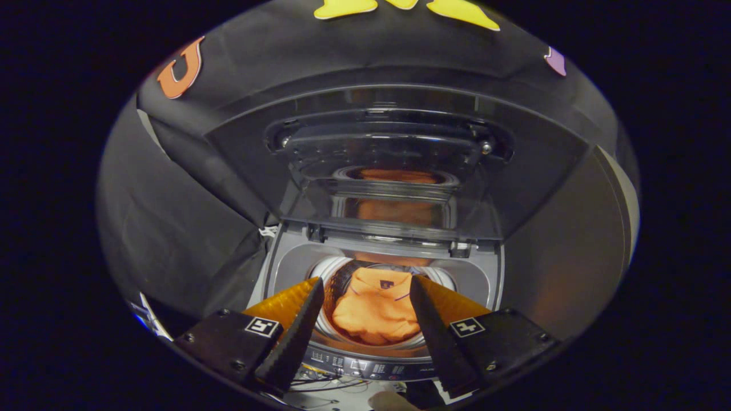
I'm trying to figure out if the washer at (491, 274) or the small square marker at (261, 326) is closer to the camera. Which?
small square marker

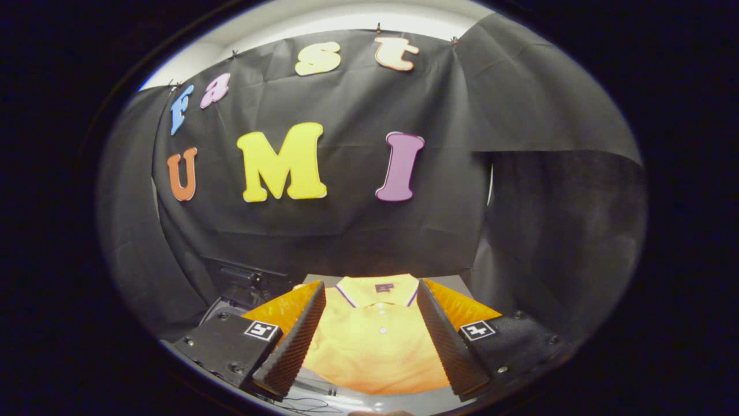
I'm trying to figure out if the point at (277, 159) or the grey worktop at (454, 281) is closer to the camera. Which?
grey worktop at (454, 281)

